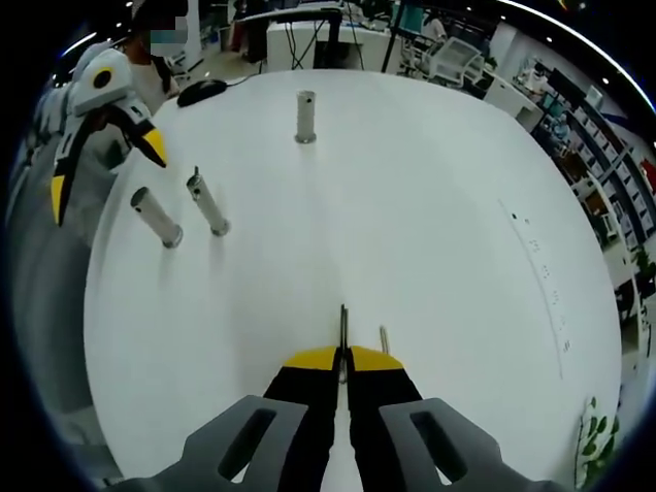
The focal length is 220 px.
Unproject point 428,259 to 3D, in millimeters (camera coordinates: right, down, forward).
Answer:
(92, 12, 187)

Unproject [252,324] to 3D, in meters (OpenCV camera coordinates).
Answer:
(-0.057, 0.058, 0.149)

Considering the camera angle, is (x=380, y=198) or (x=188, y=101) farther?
(x=188, y=101)

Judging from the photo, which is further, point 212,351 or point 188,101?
point 188,101

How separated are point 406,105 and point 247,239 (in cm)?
37.7

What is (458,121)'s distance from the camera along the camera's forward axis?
1.142 feet

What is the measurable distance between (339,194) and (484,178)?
235 millimetres

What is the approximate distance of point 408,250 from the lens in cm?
18.9

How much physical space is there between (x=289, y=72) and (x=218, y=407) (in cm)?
58.7

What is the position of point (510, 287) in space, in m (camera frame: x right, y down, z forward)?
(0.203, 0.045, 0.179)

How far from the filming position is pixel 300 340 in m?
0.147

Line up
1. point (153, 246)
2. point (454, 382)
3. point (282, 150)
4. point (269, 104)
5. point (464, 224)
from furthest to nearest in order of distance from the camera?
1. point (269, 104)
2. point (282, 150)
3. point (464, 224)
4. point (153, 246)
5. point (454, 382)

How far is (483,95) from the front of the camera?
2008mm

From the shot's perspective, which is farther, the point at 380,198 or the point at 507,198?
the point at 507,198

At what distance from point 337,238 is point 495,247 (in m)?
0.188

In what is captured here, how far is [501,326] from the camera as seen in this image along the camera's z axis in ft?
0.518

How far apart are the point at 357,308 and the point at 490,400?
0.542ft

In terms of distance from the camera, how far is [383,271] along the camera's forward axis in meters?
0.177

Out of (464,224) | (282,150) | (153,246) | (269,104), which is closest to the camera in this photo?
(153,246)

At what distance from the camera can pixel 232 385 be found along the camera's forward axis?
0.125 m

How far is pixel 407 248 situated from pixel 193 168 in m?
0.258

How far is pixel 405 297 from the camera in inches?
6.62

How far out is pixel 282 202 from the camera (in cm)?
20.2
